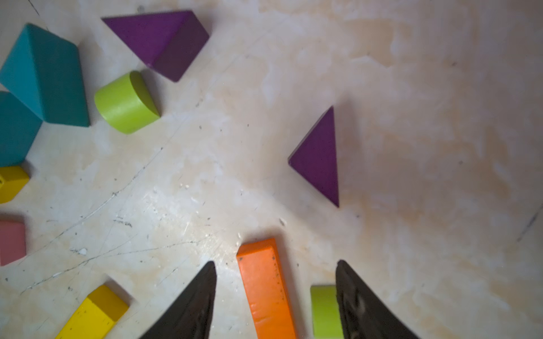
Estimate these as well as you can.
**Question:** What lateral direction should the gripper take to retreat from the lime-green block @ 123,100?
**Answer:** right

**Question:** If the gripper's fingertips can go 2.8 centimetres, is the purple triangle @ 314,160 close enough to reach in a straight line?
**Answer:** no

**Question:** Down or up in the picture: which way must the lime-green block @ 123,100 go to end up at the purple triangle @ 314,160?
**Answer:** down

